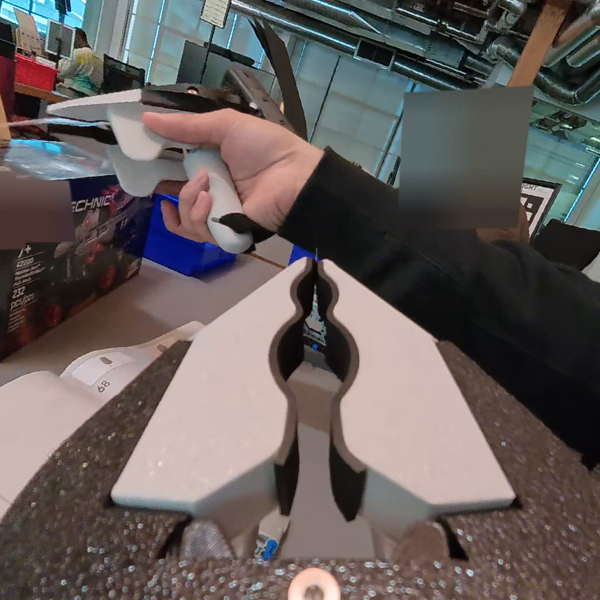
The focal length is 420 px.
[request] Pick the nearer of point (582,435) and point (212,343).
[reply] point (212,343)
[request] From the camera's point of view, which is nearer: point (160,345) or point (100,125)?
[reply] point (100,125)
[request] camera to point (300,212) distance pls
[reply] 32 cm
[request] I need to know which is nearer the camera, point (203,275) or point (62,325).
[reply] point (62,325)
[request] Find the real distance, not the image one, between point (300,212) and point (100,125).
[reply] 17 cm
